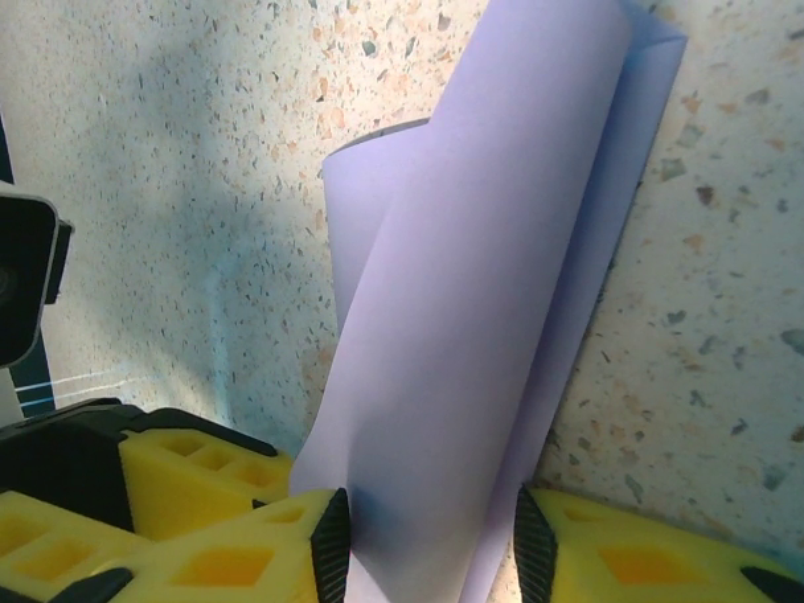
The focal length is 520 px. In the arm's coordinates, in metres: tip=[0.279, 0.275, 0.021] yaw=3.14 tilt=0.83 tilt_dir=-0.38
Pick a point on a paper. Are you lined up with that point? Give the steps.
Paper: pixel (478, 218)
Spot straight below the gripper: (432, 515)
Offset right in the image ≈ 0.012 m
Offset up in the image ≈ 0.052 m
Image right, in the arm's axes = (cos(yaw), sin(yaw)) = (cos(3.14), sin(3.14)) = (-1.000, 0.002)
Image up, in the arm's axes = (-sin(yaw), cos(yaw)) = (-0.002, -1.000)
Move = offset right · image right + offset up · image up = 0.012 · (-1.000, 0.002) + 0.052 · (-0.002, -1.000) = (-0.012, -0.052) m
Target = tip + move = (0.279, 0.275) + (-0.012, -0.052) = (0.267, 0.223) m
Distance to move = √((-0.012)² + (-0.052)²) = 0.053 m
Lined up (within 0.02 m)? 0.053 ≥ 0.02, so no
